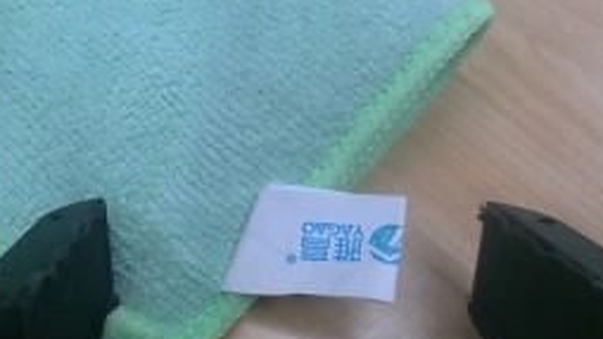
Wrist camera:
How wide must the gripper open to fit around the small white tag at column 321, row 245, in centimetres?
The small white tag at column 321, row 245: about 2.7 centimetres.
